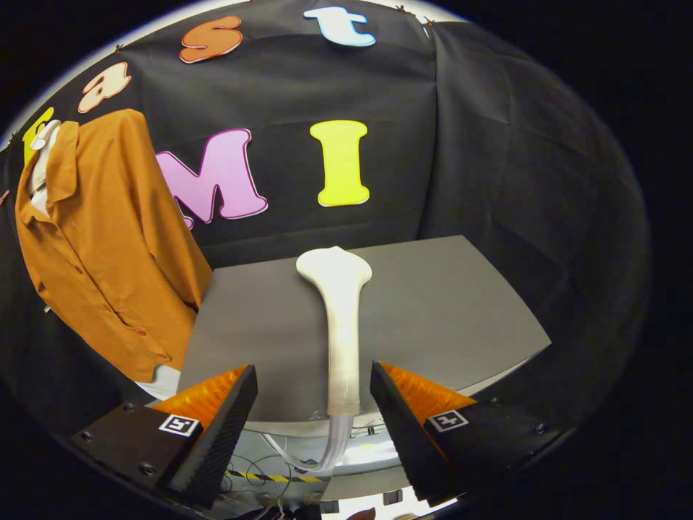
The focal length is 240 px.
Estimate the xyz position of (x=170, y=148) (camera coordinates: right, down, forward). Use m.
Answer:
(-0.469, -0.370, 0.445)

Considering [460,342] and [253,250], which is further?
[253,250]

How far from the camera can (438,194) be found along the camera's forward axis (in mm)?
765

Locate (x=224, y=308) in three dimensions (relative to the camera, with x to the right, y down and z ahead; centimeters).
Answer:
(-18.7, 8.6, 32.4)

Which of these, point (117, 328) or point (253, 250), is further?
point (253, 250)

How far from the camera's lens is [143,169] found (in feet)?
0.60

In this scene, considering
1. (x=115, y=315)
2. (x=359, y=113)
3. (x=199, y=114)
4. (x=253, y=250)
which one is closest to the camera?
(x=115, y=315)

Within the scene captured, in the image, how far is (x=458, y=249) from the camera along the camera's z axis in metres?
0.42

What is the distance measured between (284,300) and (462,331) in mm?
258

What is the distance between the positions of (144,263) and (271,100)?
1.856ft

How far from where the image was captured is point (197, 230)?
63.1cm

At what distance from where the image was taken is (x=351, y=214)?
2.534 feet

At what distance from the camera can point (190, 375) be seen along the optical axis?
0.722 feet

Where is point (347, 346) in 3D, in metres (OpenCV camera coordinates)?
(0.003, 0.104, 0.234)

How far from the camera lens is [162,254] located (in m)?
0.24

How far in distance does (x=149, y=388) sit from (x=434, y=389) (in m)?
0.67

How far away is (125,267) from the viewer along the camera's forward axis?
22.0cm

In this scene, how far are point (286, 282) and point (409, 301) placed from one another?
193mm

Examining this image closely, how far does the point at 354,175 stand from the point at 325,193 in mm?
109

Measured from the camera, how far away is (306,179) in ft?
2.14

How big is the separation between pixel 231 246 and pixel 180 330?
1.543 feet

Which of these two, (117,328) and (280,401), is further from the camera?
(117,328)

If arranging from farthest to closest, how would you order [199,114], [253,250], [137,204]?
1. [253,250]
2. [199,114]
3. [137,204]
